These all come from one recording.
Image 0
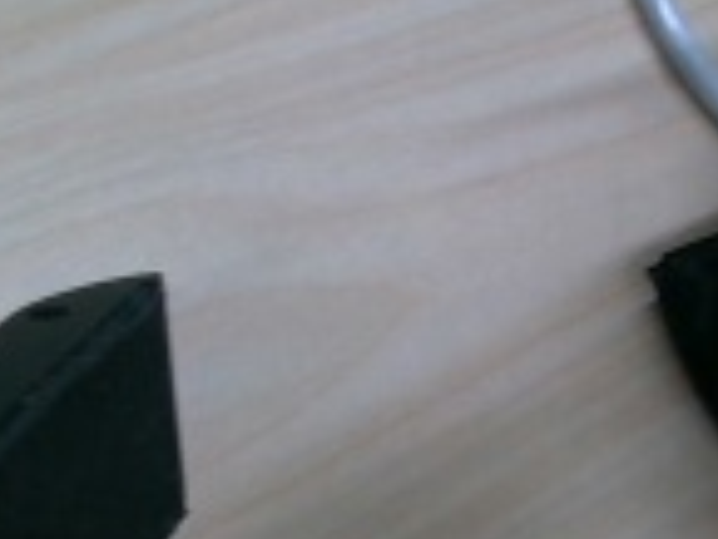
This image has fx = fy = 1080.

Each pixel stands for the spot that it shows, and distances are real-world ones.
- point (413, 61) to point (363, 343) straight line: 4.9 centimeters
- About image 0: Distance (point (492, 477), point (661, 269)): 4.0 centimeters
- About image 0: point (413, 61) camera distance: 17.8 centimeters
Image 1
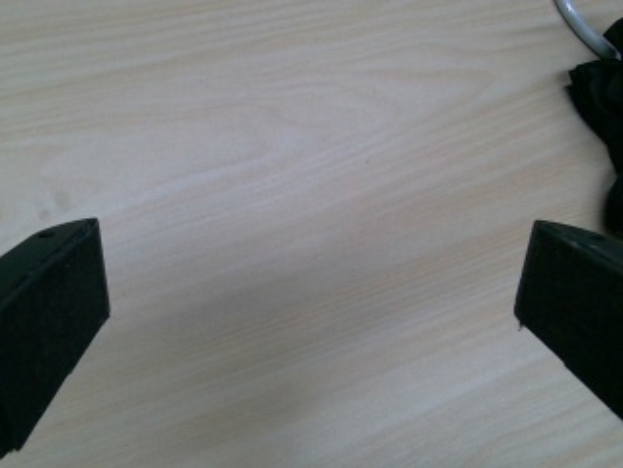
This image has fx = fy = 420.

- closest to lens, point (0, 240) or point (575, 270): point (575, 270)
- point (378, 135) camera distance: 20.1 centimeters
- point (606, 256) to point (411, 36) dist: 17.9 centimeters
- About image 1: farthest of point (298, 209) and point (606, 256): point (298, 209)
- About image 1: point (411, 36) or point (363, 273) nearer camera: point (363, 273)
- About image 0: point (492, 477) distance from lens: 15.5 centimeters
